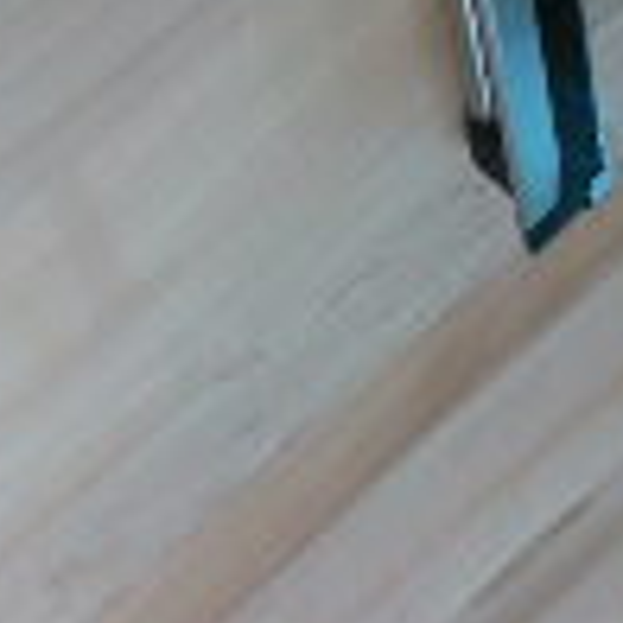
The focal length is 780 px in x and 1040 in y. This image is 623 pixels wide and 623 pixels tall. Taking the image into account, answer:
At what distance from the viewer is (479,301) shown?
290mm

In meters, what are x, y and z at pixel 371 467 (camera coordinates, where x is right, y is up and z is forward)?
(0.023, -0.044, 0.300)

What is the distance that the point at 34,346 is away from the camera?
23.8cm

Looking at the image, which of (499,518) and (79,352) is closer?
(79,352)

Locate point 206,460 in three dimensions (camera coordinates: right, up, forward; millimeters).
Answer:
(-36, -39, 273)

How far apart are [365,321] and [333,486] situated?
2.07 inches

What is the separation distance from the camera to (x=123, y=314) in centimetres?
24.3

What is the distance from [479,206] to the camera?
27.5 centimetres

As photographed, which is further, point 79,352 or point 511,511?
point 511,511

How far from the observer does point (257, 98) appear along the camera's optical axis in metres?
0.23

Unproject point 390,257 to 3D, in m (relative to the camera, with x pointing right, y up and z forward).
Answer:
(0.027, 0.014, 0.270)

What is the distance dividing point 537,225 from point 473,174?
0.121 ft

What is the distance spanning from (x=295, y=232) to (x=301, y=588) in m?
0.11

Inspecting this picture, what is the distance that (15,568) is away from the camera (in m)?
0.26

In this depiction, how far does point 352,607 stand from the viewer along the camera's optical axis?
323mm

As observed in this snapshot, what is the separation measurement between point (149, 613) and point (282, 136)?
14.0 centimetres

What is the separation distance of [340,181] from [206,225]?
4.5 centimetres

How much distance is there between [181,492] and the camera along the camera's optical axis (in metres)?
0.27

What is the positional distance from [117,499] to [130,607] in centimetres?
3.6

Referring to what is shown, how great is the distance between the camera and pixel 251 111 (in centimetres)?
23.4
